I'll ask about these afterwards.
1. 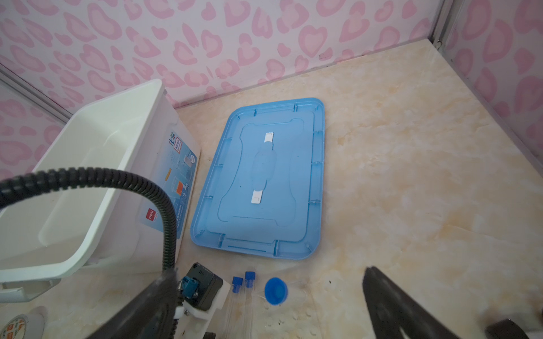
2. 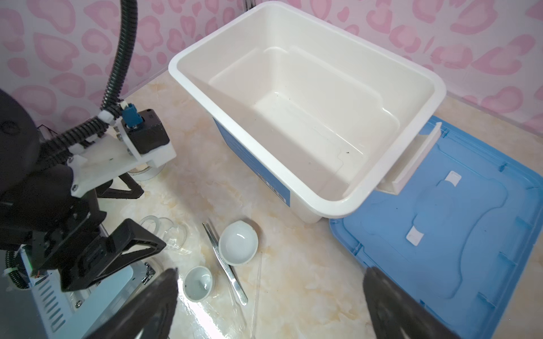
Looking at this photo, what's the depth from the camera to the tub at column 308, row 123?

17.0 inches.

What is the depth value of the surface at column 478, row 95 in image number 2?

17.3 inches.

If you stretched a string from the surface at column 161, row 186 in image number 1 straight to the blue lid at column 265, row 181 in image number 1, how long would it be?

7.3 inches.

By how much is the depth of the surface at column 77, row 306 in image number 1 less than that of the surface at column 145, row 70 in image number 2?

8.7 inches.

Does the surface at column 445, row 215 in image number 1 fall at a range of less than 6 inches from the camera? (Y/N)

N.

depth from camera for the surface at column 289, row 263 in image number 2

12.4 inches.

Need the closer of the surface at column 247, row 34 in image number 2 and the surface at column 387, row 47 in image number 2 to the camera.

The surface at column 247, row 34 in image number 2.

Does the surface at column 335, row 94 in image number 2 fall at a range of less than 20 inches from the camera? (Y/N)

Y.

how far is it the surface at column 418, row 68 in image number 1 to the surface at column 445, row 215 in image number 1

12.4 inches.

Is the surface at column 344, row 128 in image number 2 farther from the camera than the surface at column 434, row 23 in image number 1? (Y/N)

N.

